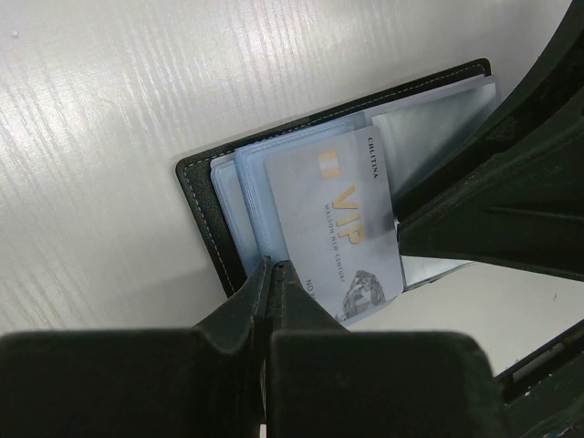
The 3D distance between the point at (174,276) and the point at (22,28) comes to 9.9 centimetres.
The 3D distance between the point at (474,37) and the point at (89,27) comes to 17.1 centimetres.
The 3D distance between the point at (453,94) and the point at (358,176) comes to 6.1 centimetres.
Behind the point at (22,28), at a greater camera distance, sits the point at (358,176), by 4.4 centimetres.
Of the point at (474,37) and the point at (174,276), the one farther from the camera is the point at (474,37).
Between the point at (474,206) and the point at (453,94), the one closer to the camera is the point at (474,206).
Seen from the camera, the point at (89,27) lies at a depth of 12.0 centimetres.
